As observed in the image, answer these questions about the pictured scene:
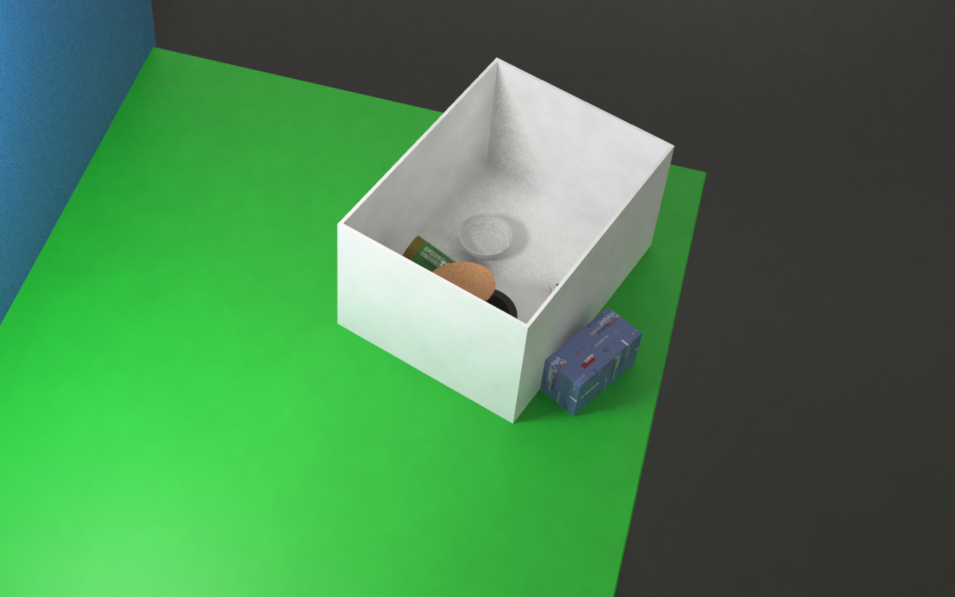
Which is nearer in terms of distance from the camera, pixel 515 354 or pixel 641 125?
pixel 515 354

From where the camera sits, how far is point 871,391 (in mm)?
3173

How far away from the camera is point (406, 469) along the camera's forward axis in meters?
2.21

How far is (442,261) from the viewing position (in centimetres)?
230.9

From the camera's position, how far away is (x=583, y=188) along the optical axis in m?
2.48

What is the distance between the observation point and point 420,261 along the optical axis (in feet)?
7.57

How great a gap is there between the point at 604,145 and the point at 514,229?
200 mm

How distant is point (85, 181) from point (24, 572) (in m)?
0.67

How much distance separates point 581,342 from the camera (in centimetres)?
227.4

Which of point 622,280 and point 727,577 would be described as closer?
point 622,280

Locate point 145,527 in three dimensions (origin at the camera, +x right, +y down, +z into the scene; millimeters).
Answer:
(-434, 299, 2129)

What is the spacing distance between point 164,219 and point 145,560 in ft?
1.91

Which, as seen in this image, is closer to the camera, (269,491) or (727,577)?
(269,491)

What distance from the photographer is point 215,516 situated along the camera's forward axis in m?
2.15

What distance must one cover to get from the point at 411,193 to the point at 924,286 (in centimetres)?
142.7

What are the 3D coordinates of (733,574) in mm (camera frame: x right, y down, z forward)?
(456, 492, 2901)

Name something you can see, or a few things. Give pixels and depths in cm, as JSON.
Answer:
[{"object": "bowl", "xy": [485, 236], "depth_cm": 246.8}]

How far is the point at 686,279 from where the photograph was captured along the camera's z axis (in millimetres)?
3315
